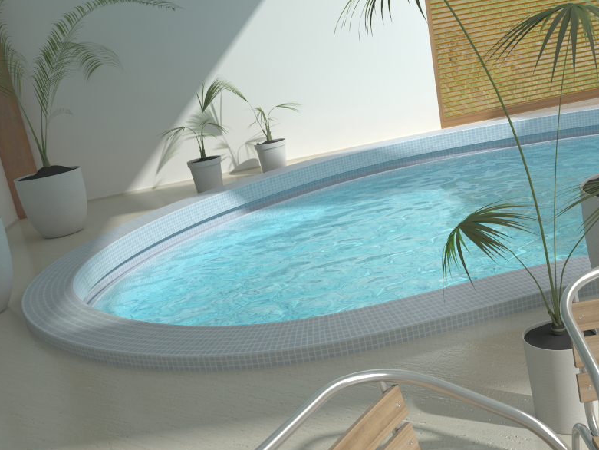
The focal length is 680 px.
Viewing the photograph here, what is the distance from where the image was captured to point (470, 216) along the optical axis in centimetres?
243

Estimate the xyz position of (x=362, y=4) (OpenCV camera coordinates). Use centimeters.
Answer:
(83, -290, 897)

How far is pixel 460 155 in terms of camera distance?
8823mm

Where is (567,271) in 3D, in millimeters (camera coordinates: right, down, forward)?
(1390, 240, 3466)

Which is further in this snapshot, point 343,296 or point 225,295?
point 225,295

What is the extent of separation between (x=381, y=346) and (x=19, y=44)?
280 inches

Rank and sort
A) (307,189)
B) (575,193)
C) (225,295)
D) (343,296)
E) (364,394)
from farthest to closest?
(307,189)
(575,193)
(225,295)
(343,296)
(364,394)

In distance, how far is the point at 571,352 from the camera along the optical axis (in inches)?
85.9

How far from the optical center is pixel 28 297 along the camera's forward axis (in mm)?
4852

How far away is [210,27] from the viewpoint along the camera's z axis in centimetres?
878

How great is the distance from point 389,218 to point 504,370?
12.2 feet

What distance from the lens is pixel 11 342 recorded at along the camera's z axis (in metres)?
4.25

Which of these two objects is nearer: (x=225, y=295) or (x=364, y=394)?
(x=364, y=394)

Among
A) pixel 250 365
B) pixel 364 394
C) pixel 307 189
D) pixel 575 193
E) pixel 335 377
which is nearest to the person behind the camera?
pixel 364 394

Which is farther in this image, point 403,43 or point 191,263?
point 403,43

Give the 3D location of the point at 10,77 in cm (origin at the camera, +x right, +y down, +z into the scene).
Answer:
(-356, -182, 854)

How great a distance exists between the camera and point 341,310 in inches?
175

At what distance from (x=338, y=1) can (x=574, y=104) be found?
12.2ft

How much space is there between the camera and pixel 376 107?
366 inches

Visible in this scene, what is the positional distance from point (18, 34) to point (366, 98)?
446cm

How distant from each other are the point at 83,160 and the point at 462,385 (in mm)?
7232

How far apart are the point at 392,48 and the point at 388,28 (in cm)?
27

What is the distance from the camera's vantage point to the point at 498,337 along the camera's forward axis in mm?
3075
